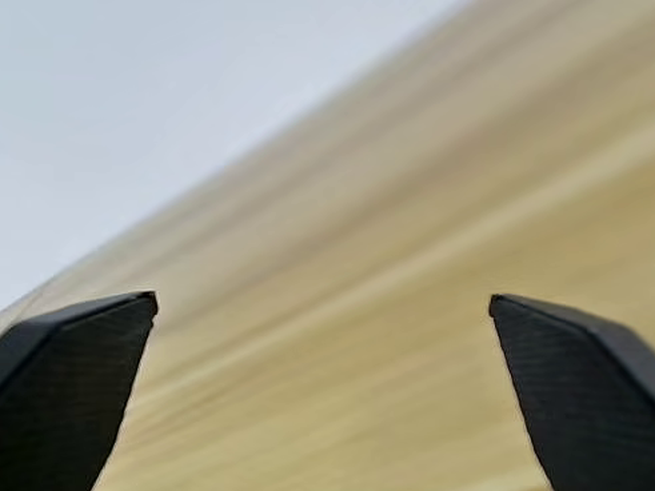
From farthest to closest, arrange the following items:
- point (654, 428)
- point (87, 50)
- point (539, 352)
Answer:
1. point (87, 50)
2. point (539, 352)
3. point (654, 428)

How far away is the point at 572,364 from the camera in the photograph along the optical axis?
69 mm

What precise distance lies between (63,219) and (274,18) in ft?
1.339

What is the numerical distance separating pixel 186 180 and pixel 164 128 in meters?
0.073

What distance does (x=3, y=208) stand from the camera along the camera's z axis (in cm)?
56.4

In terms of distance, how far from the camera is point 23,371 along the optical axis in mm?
56

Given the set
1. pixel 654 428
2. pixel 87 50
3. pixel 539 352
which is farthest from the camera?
pixel 87 50

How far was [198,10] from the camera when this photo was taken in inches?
17.78

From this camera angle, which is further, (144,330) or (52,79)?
(52,79)

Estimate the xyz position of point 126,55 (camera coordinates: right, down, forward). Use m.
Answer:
(-0.235, -0.221, 0.472)

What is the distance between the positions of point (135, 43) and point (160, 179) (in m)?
0.168

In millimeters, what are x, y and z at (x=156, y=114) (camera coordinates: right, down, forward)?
(-215, -165, 509)

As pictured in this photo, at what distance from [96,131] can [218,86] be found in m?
0.171

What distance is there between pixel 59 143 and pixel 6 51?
0.366 feet

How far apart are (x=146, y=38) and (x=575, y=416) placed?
0.537 m

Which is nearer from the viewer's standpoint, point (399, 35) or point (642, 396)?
point (642, 396)

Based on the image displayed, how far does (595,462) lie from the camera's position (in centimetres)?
6.2

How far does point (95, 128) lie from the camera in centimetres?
51.4

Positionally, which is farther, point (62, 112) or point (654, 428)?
point (62, 112)

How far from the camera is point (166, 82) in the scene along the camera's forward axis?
0.490 m

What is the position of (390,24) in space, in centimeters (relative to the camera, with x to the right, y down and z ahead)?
(7.1, -25.2, 47.3)

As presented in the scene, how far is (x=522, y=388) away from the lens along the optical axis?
87mm

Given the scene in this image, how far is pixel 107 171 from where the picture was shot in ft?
1.789
